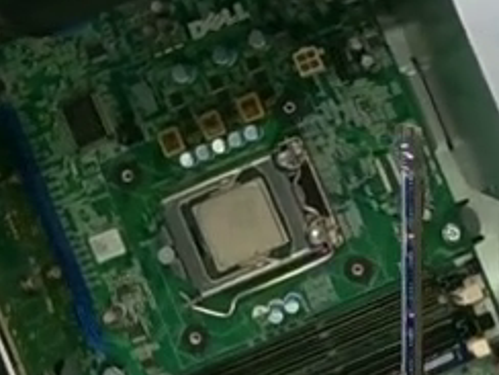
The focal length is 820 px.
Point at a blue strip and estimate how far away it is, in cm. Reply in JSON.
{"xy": [11, 126], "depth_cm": 34.2}
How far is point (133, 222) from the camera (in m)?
0.35
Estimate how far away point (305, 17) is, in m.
0.35
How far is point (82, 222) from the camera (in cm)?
34.7
